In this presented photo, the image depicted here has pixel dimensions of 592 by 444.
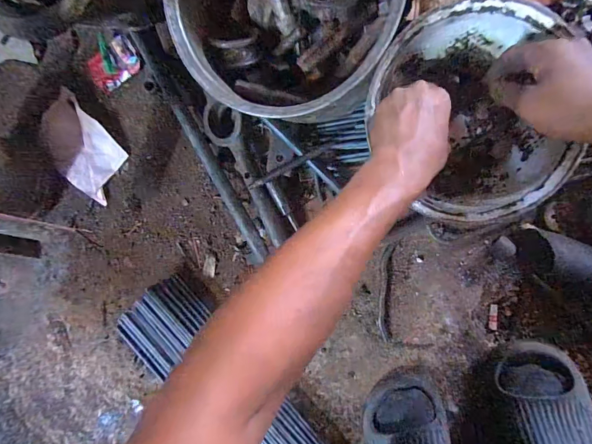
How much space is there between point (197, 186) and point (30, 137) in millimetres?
264

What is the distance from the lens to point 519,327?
0.437 metres

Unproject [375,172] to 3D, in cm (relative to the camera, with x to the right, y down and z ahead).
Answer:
(6.8, -4.2, 29.2)

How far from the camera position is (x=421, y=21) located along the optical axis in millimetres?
328

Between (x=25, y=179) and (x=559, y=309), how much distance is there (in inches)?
30.99

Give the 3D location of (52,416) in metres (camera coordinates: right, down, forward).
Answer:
(-0.413, 0.334, 0.648)

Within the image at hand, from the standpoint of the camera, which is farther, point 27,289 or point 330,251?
point 27,289

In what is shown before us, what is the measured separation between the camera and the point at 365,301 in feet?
1.613

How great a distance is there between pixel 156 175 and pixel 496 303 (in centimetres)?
53.7

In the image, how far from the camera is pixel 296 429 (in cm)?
50.5

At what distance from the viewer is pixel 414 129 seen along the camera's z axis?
314 mm

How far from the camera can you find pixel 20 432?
66.7cm

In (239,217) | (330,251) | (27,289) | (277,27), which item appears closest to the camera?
(330,251)

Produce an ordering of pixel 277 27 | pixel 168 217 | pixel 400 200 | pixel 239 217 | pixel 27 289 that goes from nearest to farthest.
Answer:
pixel 400 200 < pixel 277 27 < pixel 239 217 < pixel 168 217 < pixel 27 289

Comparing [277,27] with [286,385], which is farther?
[277,27]

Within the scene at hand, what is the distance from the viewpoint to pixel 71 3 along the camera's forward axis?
1.263ft

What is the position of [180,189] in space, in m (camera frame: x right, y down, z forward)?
(-0.176, -0.050, 0.566)

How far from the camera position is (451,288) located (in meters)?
0.458

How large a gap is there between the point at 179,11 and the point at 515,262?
0.484m

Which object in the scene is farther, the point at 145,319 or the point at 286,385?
the point at 145,319

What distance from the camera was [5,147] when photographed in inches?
21.81

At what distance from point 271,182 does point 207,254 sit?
0.162 m

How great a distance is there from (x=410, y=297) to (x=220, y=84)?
0.355m
